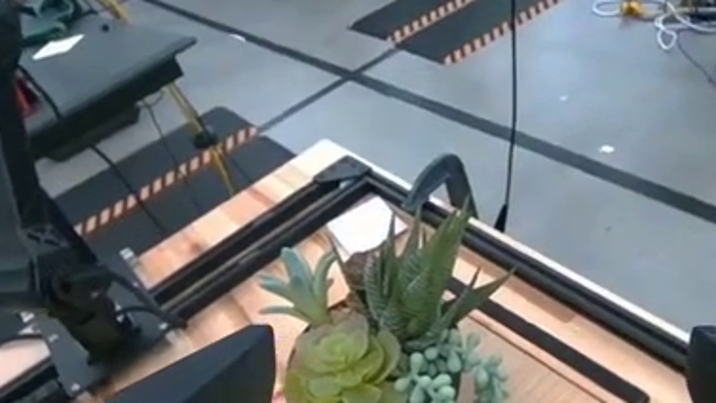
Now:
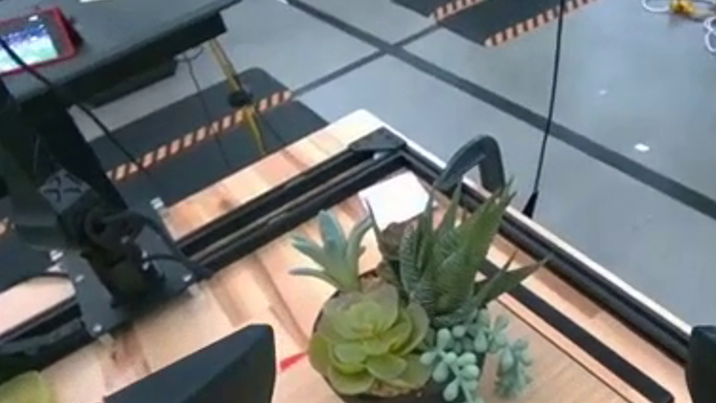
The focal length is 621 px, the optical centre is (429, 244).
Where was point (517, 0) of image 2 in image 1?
[471, 17]
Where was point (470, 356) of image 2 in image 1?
[444, 377]
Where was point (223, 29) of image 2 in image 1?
[179, 73]
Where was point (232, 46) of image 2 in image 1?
[191, 88]
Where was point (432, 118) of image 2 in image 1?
[397, 141]
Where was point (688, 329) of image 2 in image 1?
[671, 328]
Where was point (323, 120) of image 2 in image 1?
[290, 153]
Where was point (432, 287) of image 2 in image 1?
[399, 313]
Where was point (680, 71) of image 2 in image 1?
[637, 71]
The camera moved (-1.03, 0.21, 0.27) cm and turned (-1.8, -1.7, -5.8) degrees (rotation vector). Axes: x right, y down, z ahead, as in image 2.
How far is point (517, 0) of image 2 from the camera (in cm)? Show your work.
In image 1: (471, 17)
Lens distortion: small
With the camera's turn undone = (471, 17) rotated by (1.8, 1.7, 5.8) degrees = (514, 0)
Disparity in x = 514 - 517 = -3 px, too small to triangulate
Depth ~ 328.9 cm
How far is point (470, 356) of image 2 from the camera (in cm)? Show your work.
In image 1: (444, 377)
Lens distortion: small
With the camera's turn undone = (444, 377) rotated by (1.8, 1.7, 5.8) degrees = (450, 359)
Disparity in x = 450 - 470 = -20 px
Pixels from centre = 450 - 429 = 21 px
Depth = (focal length * move right - pixels from centre * move ahead) / disparity = (621 * (-1.03) - 21 * 0.27) / (-20) = (-639.63 - 5.67) / (-20) = -645.3 / (-20) = 32.3 cm
